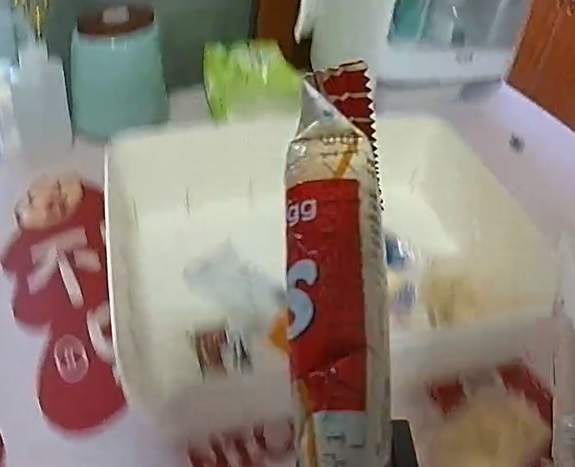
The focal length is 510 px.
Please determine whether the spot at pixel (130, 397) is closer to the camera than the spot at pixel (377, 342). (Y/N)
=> N
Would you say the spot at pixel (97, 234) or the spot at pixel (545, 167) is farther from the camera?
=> spot at pixel (545, 167)
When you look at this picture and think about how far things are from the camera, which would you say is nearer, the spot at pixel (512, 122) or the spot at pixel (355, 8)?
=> spot at pixel (355, 8)
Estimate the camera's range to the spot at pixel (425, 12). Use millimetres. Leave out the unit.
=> 549
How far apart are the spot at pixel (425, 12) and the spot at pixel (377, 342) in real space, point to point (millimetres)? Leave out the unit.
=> 572
